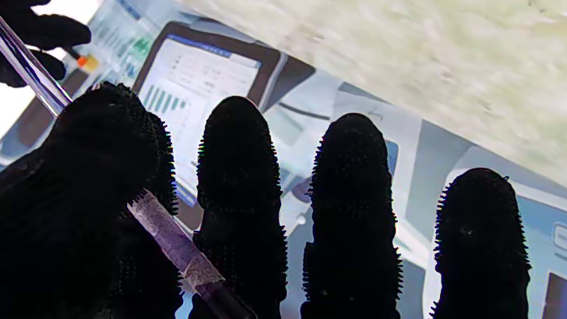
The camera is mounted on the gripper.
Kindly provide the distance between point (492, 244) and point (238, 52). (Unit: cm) ~84.3 centimetres.
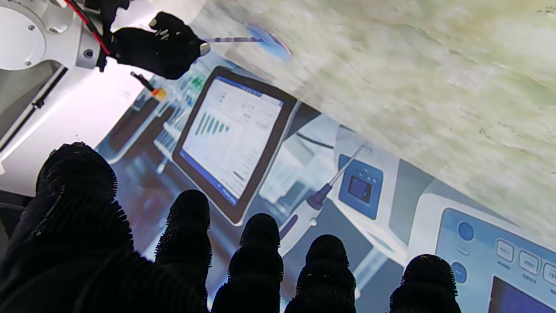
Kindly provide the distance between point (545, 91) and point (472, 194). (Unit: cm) ~37.7 centimetres.
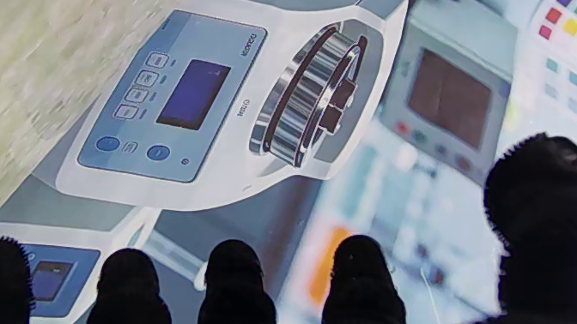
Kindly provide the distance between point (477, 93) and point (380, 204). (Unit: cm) ~37.5 centimetres.
